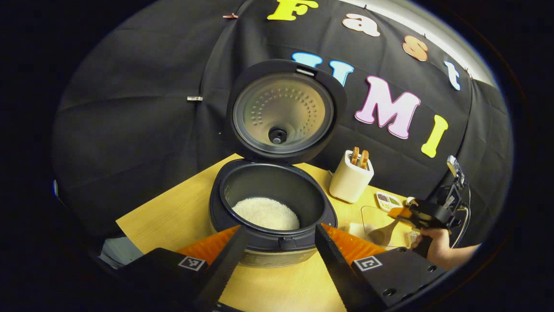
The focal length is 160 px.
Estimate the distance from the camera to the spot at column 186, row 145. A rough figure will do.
818 mm.

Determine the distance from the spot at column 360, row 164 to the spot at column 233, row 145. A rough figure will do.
454 mm.

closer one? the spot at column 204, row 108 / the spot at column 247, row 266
The spot at column 247, row 266.

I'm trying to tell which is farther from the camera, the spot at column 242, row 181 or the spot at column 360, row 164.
The spot at column 360, row 164.

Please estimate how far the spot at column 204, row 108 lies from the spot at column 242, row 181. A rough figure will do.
711 mm.

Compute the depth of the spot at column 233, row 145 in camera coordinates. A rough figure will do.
320 mm.

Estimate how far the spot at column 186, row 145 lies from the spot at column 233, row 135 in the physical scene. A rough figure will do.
693 mm.

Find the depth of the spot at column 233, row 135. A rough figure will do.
301 mm.

